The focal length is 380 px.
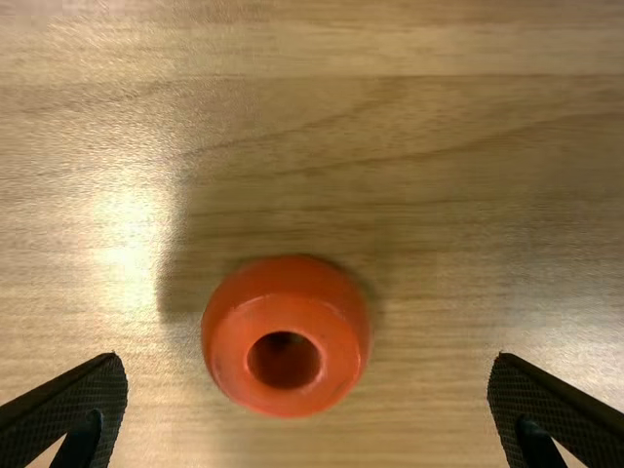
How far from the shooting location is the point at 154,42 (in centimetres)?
8.2

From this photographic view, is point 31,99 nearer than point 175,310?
Yes

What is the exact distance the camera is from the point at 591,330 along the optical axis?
0.110 m

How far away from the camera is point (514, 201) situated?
9.6cm

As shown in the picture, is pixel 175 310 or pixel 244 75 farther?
pixel 175 310

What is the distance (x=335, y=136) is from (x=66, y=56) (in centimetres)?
6.3

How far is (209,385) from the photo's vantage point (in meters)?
0.117

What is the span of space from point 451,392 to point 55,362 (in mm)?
123

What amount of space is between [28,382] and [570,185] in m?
0.165

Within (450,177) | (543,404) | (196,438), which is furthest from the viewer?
(196,438)

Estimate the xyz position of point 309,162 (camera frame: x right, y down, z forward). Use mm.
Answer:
(1, -18, 92)

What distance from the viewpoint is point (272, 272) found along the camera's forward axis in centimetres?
8.9

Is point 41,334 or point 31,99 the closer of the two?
point 31,99

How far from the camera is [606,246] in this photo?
10.0 centimetres

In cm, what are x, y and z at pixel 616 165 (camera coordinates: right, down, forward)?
(7.7, -1.7, 9.2)

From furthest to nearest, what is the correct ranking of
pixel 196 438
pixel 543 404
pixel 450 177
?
pixel 196 438 → pixel 450 177 → pixel 543 404

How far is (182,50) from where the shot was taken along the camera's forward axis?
8.3cm

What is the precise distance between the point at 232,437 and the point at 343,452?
0.038m

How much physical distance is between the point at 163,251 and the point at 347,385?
5.9 cm

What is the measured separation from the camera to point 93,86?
0.280 ft

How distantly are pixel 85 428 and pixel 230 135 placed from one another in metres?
0.074

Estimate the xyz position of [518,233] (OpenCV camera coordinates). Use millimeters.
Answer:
(56, -1, 99)

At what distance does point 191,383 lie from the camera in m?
0.117
